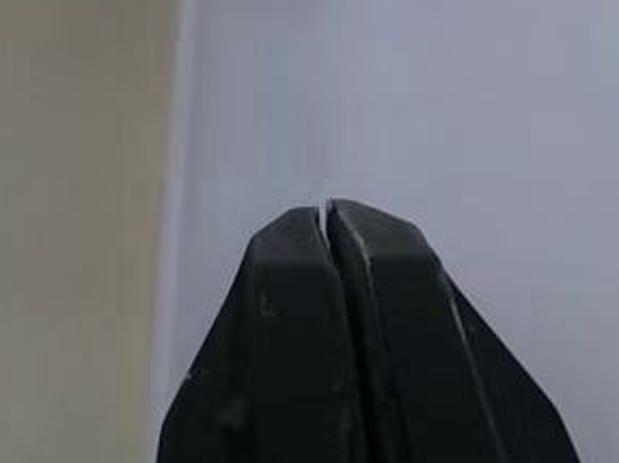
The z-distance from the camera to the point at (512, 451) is 64 millimetres.
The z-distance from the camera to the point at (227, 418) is 66 millimetres.
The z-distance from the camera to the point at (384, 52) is 118 millimetres.
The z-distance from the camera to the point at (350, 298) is 75 millimetres.
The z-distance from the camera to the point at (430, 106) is 115 millimetres.
